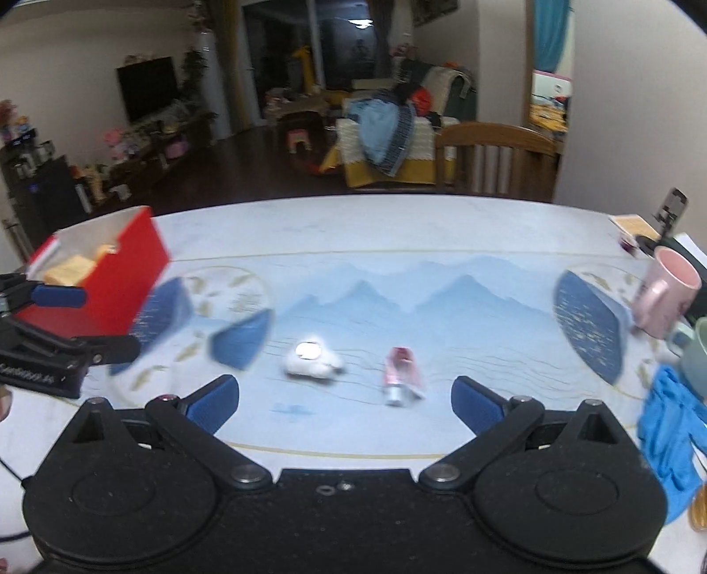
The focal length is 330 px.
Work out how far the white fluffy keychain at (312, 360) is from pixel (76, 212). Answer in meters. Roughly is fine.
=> About 2.56 m.
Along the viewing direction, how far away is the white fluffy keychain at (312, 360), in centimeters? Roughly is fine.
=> Its depth is about 31 cm.
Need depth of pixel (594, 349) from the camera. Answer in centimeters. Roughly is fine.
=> Looks like 30 cm.
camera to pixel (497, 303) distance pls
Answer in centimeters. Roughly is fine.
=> 37 cm from the camera.
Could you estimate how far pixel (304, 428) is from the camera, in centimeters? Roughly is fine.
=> Around 28 cm.
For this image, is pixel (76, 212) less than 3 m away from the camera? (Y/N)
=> Y.
